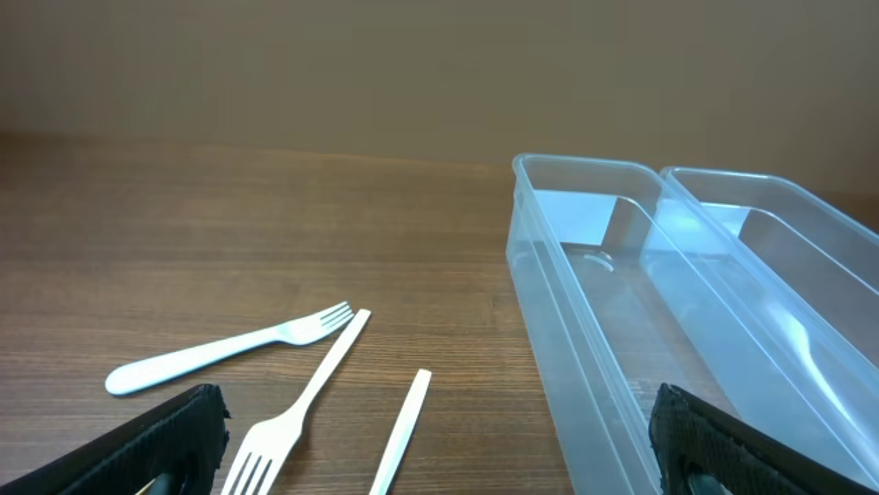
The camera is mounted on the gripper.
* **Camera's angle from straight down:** 56°
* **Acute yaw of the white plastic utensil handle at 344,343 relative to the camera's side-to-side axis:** 73°
